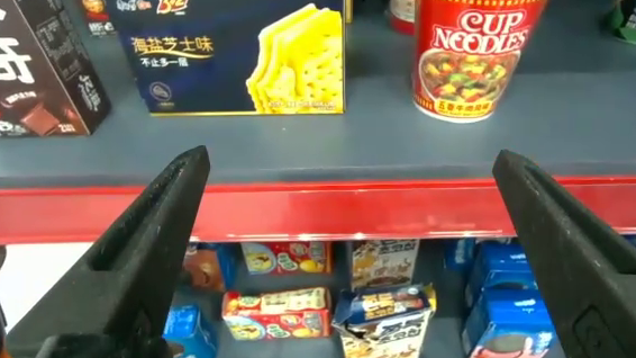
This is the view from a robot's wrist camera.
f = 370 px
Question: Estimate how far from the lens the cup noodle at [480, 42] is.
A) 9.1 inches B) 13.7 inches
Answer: A

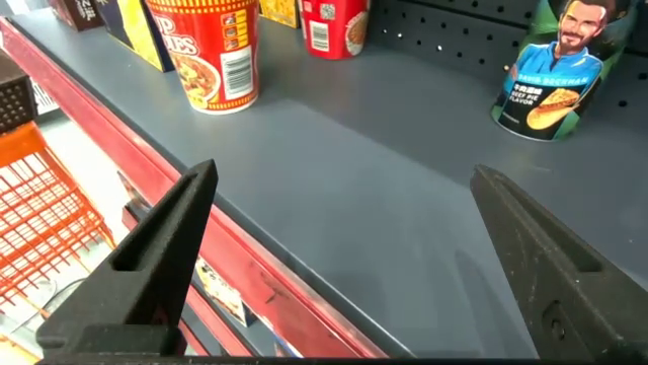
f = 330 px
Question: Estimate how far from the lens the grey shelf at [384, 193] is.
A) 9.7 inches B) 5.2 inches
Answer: A

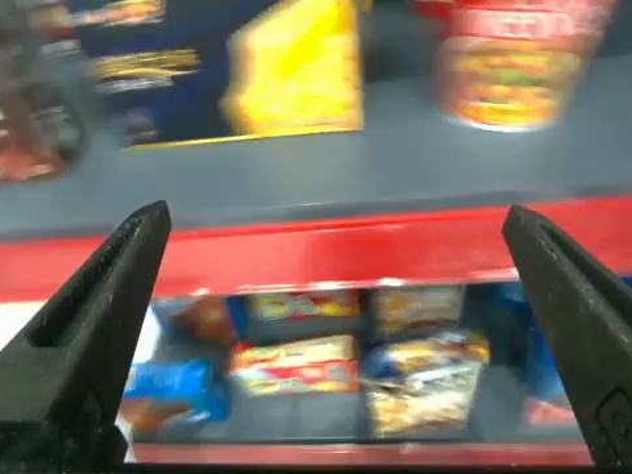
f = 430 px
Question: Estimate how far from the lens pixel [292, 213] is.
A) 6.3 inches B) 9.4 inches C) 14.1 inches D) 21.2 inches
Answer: B

